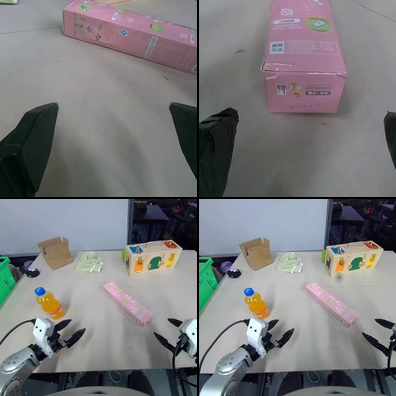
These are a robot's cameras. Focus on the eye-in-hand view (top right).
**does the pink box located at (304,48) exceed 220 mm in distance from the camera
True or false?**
false

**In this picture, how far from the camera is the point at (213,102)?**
170 mm

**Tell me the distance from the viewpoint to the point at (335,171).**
143 mm

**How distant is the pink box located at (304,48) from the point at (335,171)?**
84 mm

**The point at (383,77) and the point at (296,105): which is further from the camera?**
the point at (383,77)

